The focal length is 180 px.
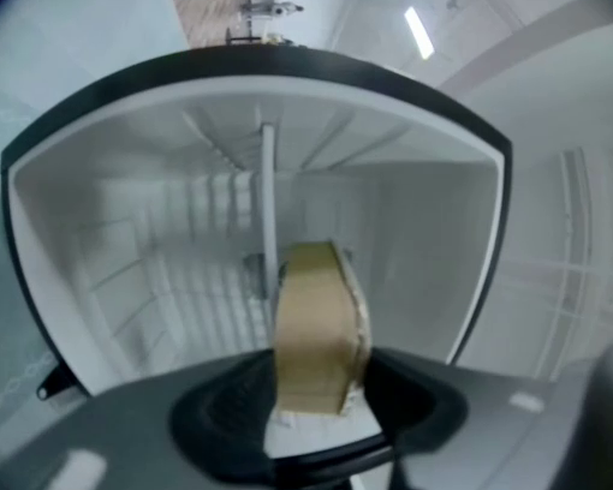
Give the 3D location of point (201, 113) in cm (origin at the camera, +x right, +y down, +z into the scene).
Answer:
(-5.4, -6.8, 7.7)

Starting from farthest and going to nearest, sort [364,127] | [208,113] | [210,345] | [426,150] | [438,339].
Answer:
[210,345], [438,339], [426,150], [364,127], [208,113]

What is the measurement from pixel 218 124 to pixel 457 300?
0.256 metres

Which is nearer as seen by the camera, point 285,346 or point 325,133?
point 285,346

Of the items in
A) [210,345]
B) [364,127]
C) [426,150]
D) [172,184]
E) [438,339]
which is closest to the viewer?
[364,127]

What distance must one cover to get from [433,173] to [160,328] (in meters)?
0.432

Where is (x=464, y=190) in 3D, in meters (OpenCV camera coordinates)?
(0.150, -0.056, 0.137)

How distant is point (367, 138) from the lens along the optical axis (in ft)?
0.398

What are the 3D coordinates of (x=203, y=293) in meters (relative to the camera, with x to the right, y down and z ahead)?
(-0.181, 0.082, 0.290)

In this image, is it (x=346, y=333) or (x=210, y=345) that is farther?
(x=210, y=345)

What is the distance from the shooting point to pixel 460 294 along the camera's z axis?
0.148 metres

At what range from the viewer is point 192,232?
26.3 centimetres

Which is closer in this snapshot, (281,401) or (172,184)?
(281,401)

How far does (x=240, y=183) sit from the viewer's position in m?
0.259

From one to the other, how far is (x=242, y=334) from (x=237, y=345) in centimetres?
3.0

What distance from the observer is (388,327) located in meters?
0.266

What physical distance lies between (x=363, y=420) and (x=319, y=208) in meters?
0.342

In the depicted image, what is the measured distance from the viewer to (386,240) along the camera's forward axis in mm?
274

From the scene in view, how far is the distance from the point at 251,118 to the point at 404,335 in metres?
0.304

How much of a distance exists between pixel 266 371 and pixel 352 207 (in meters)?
0.276

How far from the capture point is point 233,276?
293 mm

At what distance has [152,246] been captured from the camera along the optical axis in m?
0.245

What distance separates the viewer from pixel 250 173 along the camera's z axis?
0.845 ft
